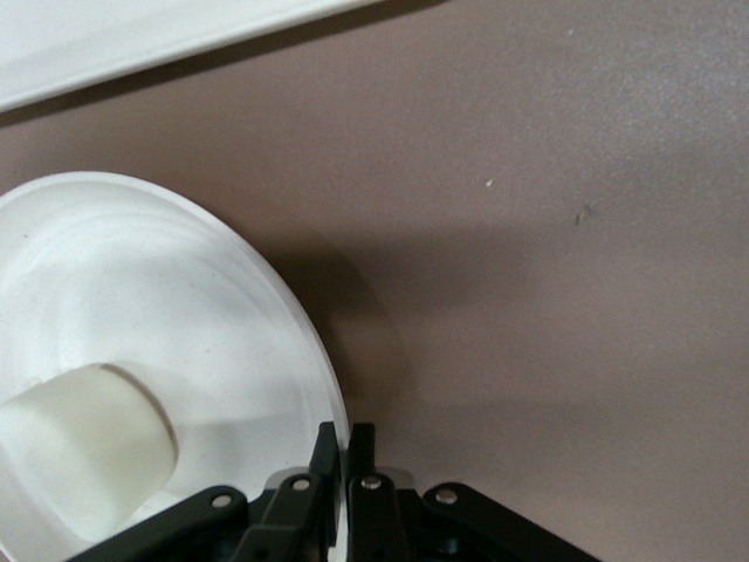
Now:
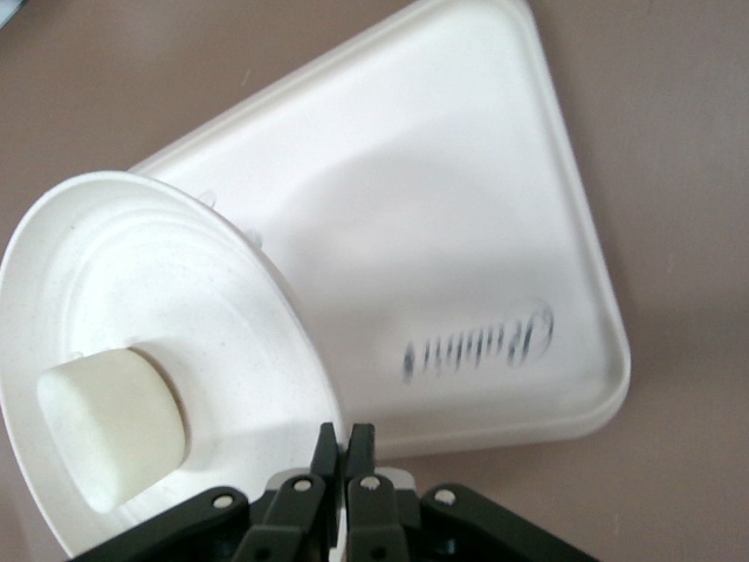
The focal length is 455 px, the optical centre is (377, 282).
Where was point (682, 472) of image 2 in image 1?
[603, 104]
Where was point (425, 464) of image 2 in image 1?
[210, 132]
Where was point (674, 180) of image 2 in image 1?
out of view
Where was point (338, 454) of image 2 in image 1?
on the gripper
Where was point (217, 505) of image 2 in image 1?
on the gripper
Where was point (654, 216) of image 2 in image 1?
out of view
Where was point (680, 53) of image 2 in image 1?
out of view
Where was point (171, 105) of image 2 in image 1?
out of view
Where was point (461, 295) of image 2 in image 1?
out of view
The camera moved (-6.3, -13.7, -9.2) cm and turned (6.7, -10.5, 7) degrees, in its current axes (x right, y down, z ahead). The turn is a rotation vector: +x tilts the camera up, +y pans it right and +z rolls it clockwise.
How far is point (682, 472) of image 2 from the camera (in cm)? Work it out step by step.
In image 1: (603, 104)
Lens distortion: small
Without the rotation = (603, 104) rotated by (-6.7, 10.5, -7) degrees = (682, 114)
Parallax in y = 114 - 472 = -358 px
Pixels from centre = 114 - 282 = -168 px
Depth = (focal length × move down - pixels from centre × move ahead) / parallax = (455 × (-13.7) - (-168) × (-9.2)) / (-358) = (-6233.5 - 1545.6) / (-358) = -7779.1 / (-358) = 21.7 cm
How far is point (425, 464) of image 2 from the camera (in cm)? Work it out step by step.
In image 1: (210, 132)
Lens distortion: small
Without the rotation = (210, 132) rotated by (-6.7, 10.5, -7) degrees = (290, 210)
Parallax in y = 210 - 464 = -254 px
Pixels from centre = 210 - 282 = -72 px
Depth = (focal length × move down - pixels from centre × move ahead) / parallax = (455 × (-13.7) - (-72) × (-9.2)) / (-254) = (-6233.5 - 662.4) / (-254) = -6895.9 / (-254) = 27.1 cm
